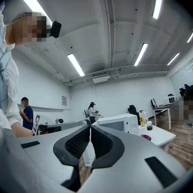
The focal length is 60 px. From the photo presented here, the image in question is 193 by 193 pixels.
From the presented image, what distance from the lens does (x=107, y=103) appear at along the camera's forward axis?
327.1 centimetres

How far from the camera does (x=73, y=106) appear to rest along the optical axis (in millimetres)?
3463

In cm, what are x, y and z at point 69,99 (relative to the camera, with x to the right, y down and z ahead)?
(-176.0, 18.1, 340.6)

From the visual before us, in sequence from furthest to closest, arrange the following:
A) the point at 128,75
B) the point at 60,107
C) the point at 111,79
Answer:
the point at 111,79, the point at 128,75, the point at 60,107

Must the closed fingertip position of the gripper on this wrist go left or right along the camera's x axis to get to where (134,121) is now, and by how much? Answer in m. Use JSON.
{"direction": "right", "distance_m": 0.400}

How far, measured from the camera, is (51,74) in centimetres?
212.6

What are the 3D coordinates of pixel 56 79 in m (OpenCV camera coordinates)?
(-2.078, -0.916, 2.481)

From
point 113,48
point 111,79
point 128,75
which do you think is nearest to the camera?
point 113,48

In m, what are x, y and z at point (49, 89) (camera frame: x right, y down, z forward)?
(-2.028, -0.301, 2.011)

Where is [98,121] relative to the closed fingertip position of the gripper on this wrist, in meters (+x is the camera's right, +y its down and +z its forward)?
(0.050, 0.231, 0.515)

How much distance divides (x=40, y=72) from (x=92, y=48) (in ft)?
7.580

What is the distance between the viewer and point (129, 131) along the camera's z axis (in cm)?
50.3

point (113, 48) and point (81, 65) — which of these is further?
point (81, 65)

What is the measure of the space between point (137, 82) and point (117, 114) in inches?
94.55

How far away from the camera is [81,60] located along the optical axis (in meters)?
2.303

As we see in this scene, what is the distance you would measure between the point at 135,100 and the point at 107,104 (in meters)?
1.667

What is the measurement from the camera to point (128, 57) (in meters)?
2.711

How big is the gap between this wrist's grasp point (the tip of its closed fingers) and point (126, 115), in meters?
0.723

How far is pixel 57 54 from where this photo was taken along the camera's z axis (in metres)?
1.578

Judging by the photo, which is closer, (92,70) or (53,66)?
(53,66)

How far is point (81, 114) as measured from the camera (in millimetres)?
3282

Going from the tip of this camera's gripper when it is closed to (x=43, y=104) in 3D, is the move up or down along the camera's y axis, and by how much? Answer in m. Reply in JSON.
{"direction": "down", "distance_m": 0.235}

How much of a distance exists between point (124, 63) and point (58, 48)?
3.558m

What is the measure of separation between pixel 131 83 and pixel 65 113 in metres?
4.388

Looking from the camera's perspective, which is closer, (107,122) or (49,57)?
(107,122)

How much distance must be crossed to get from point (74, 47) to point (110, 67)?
1978 mm

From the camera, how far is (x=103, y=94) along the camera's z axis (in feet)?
11.208
